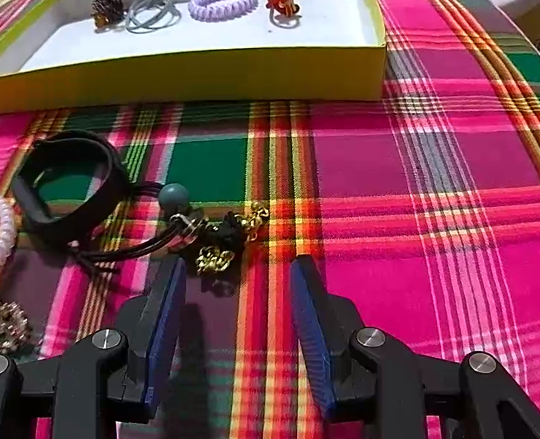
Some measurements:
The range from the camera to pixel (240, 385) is 5 inches.
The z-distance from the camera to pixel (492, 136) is 7 inches.
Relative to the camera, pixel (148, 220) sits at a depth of 6 inches.
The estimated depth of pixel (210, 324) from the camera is 5 inches.
